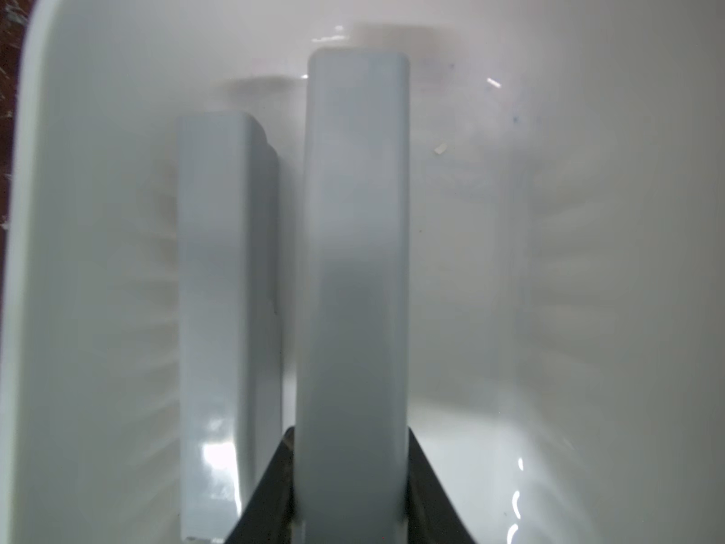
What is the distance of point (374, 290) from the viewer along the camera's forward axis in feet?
0.24

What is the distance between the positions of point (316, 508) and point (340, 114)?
0.09 m

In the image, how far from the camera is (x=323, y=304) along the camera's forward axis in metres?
0.07

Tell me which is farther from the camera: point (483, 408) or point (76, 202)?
point (483, 408)

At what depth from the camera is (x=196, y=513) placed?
0.10 m

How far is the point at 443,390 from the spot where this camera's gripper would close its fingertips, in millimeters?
49

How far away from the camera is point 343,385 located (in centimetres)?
7.0

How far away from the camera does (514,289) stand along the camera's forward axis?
124 millimetres

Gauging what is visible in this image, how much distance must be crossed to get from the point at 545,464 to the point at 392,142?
12.5 cm

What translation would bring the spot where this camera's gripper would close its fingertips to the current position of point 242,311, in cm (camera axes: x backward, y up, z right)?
(-0.2, 3.8, -3.5)

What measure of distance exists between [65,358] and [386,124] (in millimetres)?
104

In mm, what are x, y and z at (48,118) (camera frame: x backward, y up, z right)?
(-73, 37, -80)

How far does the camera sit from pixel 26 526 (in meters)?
0.07

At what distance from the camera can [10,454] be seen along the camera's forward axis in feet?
0.23

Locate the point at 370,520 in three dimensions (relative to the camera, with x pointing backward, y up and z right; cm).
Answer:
(-6.9, -5.2, 0.2)

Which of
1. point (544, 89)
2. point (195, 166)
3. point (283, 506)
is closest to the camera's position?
point (283, 506)

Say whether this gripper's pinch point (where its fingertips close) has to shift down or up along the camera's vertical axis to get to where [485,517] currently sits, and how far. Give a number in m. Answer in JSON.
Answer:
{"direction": "down", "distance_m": 0.040}

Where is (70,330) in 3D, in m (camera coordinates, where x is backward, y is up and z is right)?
(-0.080, -0.015, -0.080)

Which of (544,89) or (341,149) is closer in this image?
(341,149)

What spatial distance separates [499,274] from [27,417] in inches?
5.96

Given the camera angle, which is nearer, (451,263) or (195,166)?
(195,166)

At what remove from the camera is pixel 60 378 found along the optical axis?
0.255 ft

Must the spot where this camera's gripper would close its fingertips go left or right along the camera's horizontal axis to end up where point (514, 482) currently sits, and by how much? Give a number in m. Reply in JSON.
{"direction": "right", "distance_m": 0.064}

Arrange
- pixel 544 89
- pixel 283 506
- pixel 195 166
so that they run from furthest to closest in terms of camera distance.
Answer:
pixel 544 89, pixel 195 166, pixel 283 506

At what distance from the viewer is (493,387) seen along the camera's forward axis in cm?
12.5

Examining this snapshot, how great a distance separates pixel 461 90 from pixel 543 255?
7.0 cm

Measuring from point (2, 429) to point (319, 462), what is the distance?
0.260 feet
